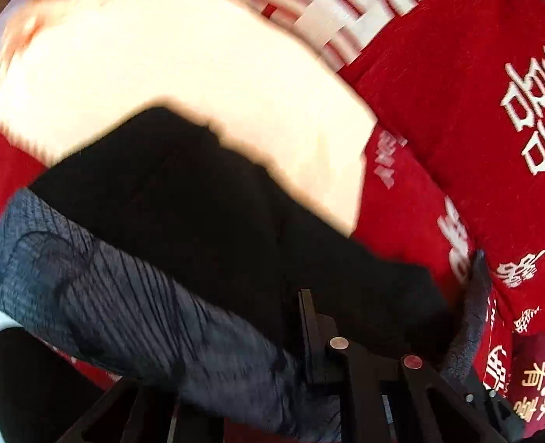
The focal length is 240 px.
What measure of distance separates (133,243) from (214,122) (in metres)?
0.167

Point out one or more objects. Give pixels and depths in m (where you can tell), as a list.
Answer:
- pants (132, 303)
- cream cloth (187, 85): 0.228 m

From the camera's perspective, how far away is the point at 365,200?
293mm

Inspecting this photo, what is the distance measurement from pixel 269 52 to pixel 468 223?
547mm

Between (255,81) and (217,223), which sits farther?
(255,81)

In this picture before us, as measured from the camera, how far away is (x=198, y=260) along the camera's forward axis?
0.406ft

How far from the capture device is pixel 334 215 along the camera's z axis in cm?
26.4

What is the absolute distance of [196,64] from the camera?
0.777 ft

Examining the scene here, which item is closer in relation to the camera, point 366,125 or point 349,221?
point 349,221

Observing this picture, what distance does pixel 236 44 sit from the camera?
26.8 centimetres

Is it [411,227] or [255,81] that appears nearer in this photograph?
[255,81]

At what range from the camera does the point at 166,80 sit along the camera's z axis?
21.8 cm

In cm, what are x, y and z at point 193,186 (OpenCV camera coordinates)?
(-4.6, -2.1, 13.5)

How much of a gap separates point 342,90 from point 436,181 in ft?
0.904

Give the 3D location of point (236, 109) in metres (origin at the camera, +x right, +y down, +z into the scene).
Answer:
(-0.041, -0.125, 0.247)

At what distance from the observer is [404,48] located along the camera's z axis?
0.907ft

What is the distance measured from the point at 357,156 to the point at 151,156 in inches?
10.58

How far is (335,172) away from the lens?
0.283 metres
